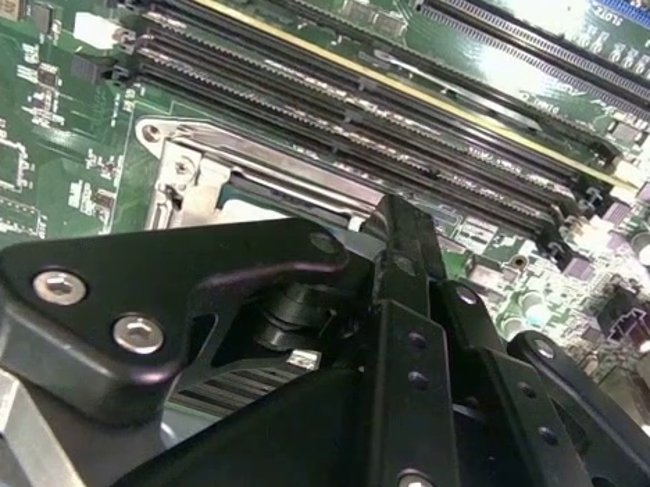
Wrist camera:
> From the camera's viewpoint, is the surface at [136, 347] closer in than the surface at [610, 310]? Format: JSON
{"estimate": true}
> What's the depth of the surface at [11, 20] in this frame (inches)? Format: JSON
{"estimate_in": 6.4}
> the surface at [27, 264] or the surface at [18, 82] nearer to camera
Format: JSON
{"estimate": "surface at [27, 264]"}
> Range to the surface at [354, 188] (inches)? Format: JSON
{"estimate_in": 6.9}
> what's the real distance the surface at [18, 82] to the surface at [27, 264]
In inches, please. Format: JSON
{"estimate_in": 4.8}
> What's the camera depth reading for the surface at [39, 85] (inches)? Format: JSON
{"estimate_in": 6.7}
